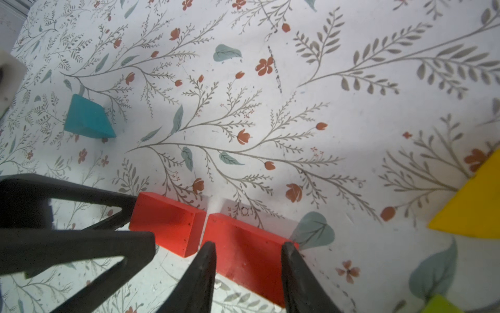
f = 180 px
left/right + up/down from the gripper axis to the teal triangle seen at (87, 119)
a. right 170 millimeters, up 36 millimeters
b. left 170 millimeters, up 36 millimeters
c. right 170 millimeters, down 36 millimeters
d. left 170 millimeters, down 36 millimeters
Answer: b
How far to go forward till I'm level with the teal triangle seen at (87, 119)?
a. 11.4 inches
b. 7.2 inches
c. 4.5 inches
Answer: c
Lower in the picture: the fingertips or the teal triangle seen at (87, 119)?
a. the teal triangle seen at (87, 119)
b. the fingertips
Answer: b
